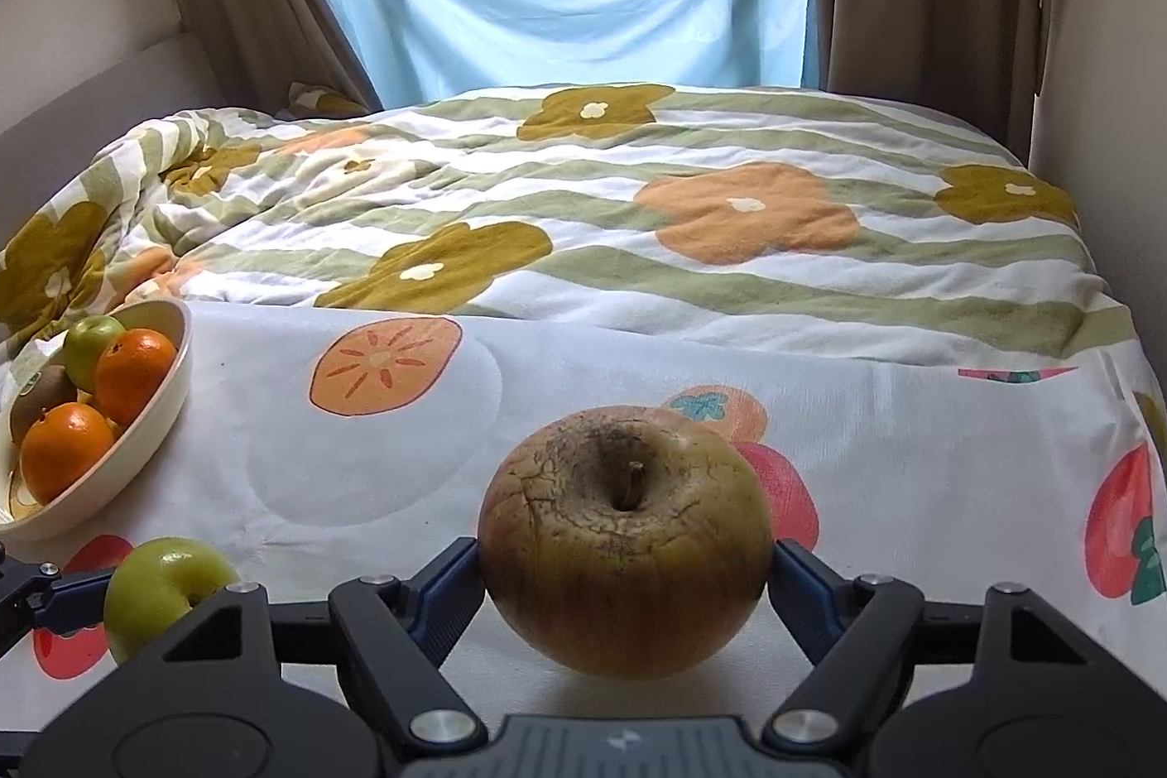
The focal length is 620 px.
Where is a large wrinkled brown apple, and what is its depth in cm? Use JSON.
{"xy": [624, 525], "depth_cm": 11.6}
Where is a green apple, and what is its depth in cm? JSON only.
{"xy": [165, 578], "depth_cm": 14.3}
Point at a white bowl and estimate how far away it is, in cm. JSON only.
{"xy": [100, 484], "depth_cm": 22.2}
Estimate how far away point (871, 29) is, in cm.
104.6
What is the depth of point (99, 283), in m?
0.77
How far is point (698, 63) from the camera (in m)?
1.34
